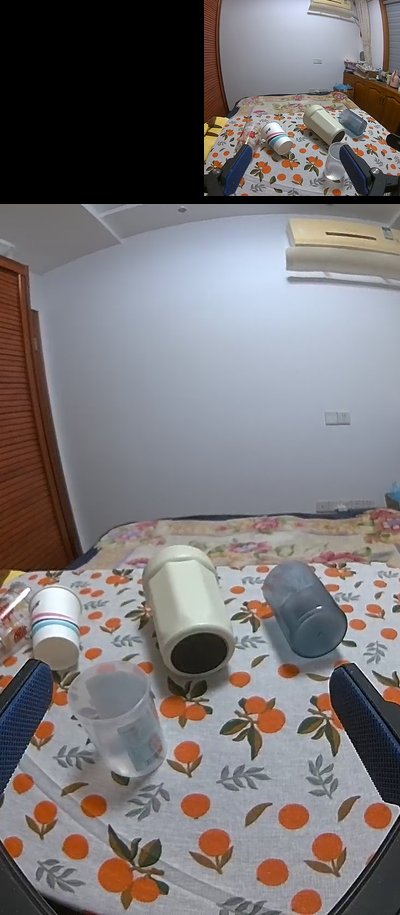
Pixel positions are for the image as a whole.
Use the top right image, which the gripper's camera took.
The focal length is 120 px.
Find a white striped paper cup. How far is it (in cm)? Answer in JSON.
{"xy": [275, 137], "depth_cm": 30.7}
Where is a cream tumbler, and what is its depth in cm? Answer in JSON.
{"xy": [322, 126], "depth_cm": 34.2}
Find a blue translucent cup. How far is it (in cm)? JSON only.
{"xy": [352, 124], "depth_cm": 38.4}
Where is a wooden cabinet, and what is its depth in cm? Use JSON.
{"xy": [384, 98], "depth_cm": 126.7}
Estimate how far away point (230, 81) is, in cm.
200.6
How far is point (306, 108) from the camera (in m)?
1.20
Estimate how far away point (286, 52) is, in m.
1.96
